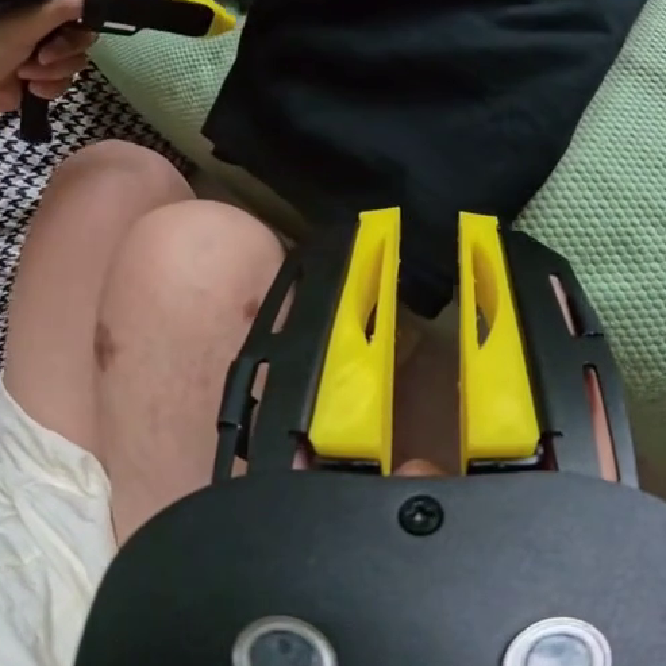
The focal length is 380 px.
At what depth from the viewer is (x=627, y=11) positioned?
0.14 m

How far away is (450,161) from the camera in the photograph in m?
0.20

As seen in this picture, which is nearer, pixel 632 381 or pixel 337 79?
pixel 632 381

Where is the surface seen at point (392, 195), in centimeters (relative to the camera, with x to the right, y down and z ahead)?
(3.6, -8.6, 22.3)

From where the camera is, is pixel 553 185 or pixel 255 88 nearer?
pixel 553 185

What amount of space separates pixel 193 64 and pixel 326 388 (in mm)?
382

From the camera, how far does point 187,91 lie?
0.32 metres

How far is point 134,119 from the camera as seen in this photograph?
59.5cm

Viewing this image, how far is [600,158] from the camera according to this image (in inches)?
6.85

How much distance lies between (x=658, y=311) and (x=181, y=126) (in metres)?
0.44

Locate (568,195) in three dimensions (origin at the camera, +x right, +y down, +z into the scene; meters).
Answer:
(0.141, -0.079, 0.184)

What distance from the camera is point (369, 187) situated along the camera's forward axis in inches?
9.10

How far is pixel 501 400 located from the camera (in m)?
0.07

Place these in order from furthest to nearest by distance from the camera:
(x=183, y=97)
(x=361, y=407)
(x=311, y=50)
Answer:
(x=183, y=97) → (x=311, y=50) → (x=361, y=407)

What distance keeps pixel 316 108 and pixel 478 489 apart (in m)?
0.26

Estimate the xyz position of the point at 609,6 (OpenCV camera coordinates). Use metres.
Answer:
(0.191, -0.228, 0.146)

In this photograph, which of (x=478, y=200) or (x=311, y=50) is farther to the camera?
(x=311, y=50)

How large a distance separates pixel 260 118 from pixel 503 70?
0.19m

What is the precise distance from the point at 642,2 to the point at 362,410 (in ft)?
1.12

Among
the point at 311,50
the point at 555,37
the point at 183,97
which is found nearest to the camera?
the point at 555,37

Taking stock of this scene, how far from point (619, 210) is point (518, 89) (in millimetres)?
103

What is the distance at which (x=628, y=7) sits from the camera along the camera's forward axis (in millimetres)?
142

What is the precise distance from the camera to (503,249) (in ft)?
0.30
